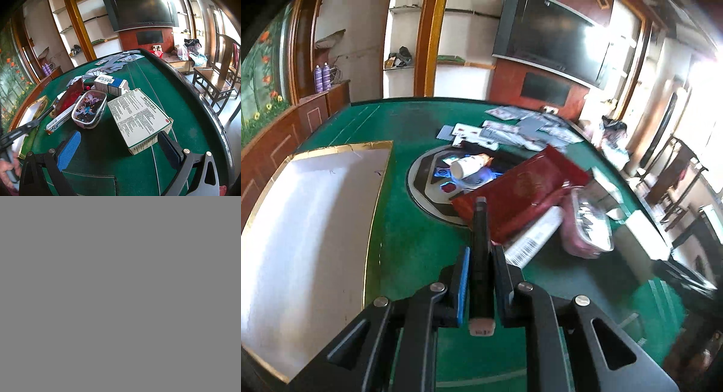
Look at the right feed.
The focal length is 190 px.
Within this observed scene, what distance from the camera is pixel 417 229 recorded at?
199 millimetres

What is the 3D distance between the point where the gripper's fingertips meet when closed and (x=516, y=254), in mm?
56

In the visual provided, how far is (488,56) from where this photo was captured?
118.1 centimetres

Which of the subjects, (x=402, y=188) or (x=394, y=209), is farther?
(x=402, y=188)

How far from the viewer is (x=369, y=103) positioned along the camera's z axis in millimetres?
472

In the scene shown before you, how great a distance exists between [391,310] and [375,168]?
245mm

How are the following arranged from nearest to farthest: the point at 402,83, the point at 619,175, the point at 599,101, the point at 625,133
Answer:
the point at 619,175
the point at 402,83
the point at 625,133
the point at 599,101

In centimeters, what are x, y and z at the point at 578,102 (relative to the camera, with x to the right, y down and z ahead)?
(105.1, -107.2, 158.4)

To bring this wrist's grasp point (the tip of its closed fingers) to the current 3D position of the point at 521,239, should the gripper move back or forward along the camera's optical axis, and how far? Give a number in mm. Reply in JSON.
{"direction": "forward", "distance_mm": 52}

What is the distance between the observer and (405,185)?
0.242 m

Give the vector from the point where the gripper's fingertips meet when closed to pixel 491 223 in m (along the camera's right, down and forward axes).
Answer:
(0.012, -0.011, 0.072)

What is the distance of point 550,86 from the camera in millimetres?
1424

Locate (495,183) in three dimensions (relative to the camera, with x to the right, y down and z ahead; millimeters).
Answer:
(18, -23, 229)

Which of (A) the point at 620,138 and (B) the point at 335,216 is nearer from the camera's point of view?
(B) the point at 335,216

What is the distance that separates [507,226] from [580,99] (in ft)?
6.708

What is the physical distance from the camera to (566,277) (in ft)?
0.605

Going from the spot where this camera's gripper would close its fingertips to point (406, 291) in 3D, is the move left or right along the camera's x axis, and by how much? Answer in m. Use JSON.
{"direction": "left", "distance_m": 0.069}

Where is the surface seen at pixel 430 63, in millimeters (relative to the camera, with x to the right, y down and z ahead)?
(-389, -1066, 1083)

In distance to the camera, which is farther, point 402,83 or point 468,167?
point 402,83

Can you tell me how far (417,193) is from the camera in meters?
0.235

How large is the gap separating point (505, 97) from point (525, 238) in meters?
1.635

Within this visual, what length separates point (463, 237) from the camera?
20.3 centimetres

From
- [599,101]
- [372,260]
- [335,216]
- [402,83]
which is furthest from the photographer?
[599,101]

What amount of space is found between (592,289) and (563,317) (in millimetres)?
160

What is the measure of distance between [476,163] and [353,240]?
0.631ft

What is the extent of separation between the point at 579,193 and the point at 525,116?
1.237ft

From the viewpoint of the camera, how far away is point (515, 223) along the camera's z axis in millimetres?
201
